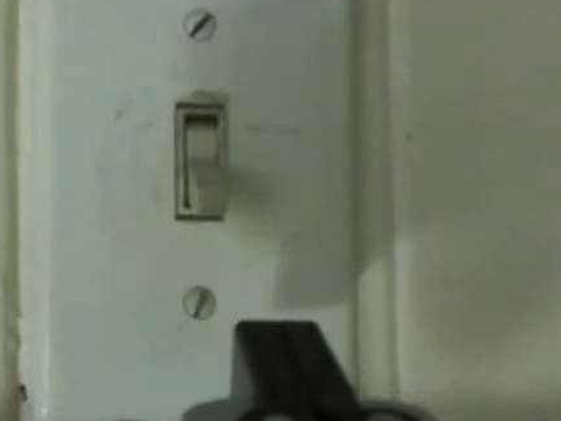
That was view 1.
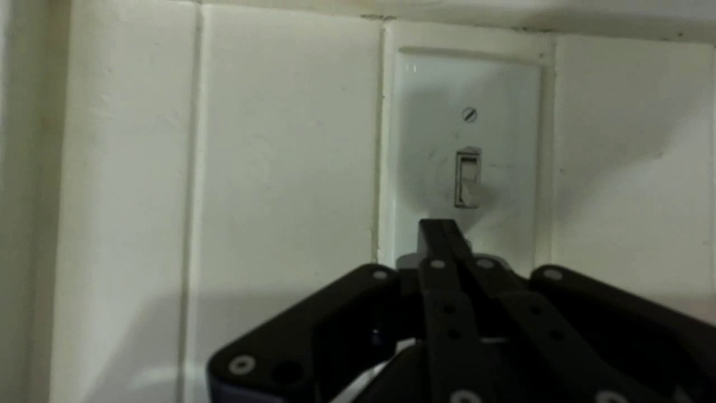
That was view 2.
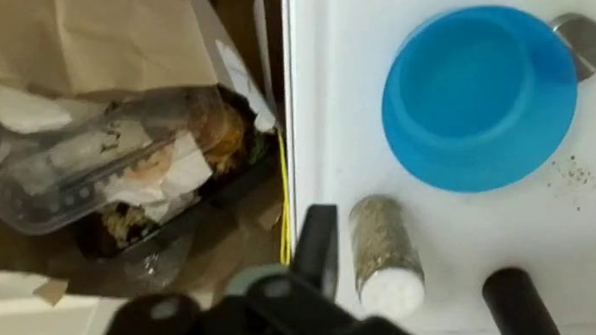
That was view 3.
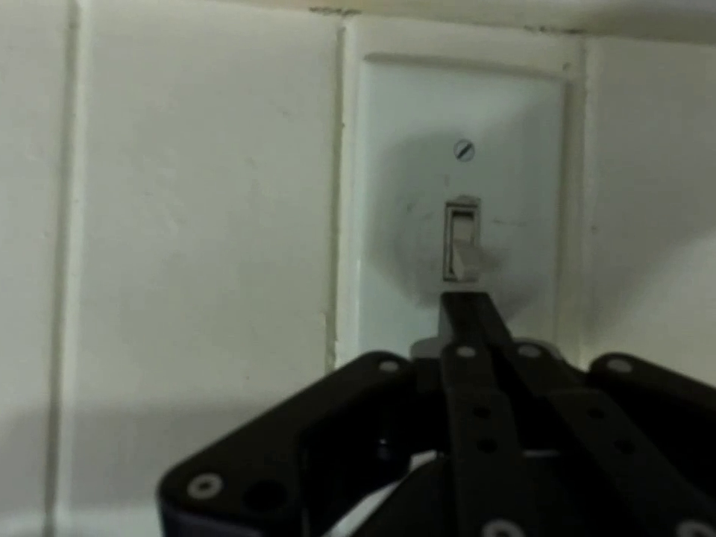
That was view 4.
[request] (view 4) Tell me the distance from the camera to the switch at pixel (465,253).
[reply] Around 6.9 in.
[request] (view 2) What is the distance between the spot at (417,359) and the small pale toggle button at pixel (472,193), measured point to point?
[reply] Around 4.4 in.
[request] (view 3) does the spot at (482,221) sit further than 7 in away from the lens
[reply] yep
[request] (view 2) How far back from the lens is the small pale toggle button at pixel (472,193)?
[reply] About 7.4 in.
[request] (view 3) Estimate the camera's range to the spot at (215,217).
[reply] 25.3 in or so.
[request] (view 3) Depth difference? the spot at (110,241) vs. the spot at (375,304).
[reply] It's 10.3 in deeper.
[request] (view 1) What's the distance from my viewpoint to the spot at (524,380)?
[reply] Roughly 8.6 in.
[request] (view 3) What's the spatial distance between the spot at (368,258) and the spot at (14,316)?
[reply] Approximately 31.9 in.
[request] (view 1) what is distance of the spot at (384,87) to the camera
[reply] The camera is 8.7 in from the spot at (384,87).
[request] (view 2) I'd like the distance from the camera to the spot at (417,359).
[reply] Roughly 3.5 in.
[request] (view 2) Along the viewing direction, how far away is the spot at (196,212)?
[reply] Estimated at 7.0 in.
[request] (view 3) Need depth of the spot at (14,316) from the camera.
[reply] Around 40.4 in.
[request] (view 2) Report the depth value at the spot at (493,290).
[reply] Maybe 4.5 in.
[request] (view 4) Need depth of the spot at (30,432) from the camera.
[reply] Roughly 6.4 in from the viewpoint.
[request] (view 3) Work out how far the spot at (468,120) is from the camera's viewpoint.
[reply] Approximately 15.9 in.
